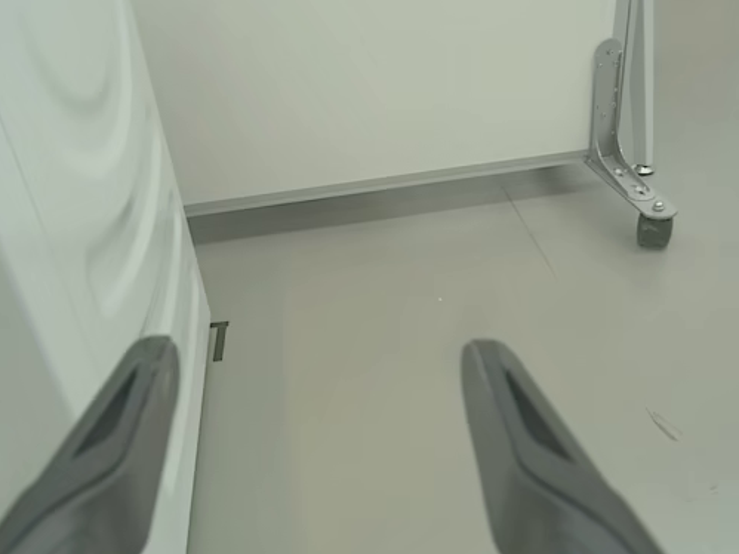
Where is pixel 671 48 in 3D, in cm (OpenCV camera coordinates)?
(65.7, -50.5, 169.0)

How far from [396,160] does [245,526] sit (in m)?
0.585

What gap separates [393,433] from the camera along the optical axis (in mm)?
757

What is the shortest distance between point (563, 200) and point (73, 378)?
87.1 cm

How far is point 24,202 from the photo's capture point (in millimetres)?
383

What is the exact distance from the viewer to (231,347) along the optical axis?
897 millimetres

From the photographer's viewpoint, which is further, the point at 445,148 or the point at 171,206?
the point at 445,148

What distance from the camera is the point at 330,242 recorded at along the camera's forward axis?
3.598ft

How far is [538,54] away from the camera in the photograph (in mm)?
1029

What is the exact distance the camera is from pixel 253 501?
691mm

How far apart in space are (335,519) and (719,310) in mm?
523

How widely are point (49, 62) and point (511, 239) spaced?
28.95 inches

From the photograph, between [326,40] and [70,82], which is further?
[326,40]

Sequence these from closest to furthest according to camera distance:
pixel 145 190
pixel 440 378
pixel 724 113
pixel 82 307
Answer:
pixel 82 307 → pixel 145 190 → pixel 440 378 → pixel 724 113

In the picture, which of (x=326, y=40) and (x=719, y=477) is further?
(x=326, y=40)

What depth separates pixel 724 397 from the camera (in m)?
0.771

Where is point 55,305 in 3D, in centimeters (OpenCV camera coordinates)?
(-18.5, 1.7, 40.8)

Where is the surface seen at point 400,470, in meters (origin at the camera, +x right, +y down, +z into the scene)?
(0.027, 0.189, 0.714)

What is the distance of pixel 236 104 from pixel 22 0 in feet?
1.828

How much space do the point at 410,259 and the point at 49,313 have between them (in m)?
0.680

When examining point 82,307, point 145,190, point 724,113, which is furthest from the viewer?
point 724,113

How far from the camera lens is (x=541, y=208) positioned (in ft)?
3.701

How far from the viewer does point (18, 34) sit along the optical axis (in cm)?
40.5
